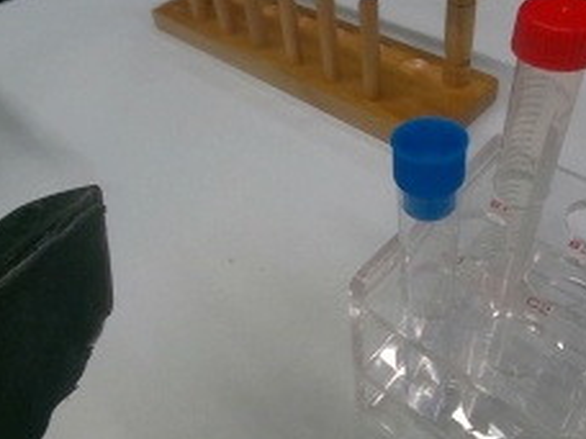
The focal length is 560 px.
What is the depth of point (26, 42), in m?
0.410
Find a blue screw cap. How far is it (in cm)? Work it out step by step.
Pixel: (427, 137)
Edges: (429, 119), (429, 219)
Span in pixels = 219 - 119 = 100 px
True span ≈ 2.2 cm
Distance from the camera = focal length · true span / span in pixels = 560 · 2.2 / 100 = 12.3 cm
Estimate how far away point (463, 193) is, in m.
0.167
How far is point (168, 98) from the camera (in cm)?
34.3
